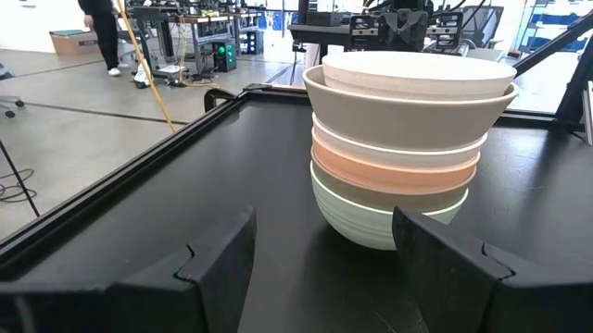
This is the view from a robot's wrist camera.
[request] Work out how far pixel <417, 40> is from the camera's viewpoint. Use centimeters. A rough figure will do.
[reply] 49
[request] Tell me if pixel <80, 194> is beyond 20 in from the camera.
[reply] nope
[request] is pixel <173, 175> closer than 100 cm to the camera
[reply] yep
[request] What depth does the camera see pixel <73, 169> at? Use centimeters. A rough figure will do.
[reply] 229
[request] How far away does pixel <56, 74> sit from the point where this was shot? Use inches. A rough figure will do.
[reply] 195
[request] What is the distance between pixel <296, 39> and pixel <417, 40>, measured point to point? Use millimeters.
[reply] 934
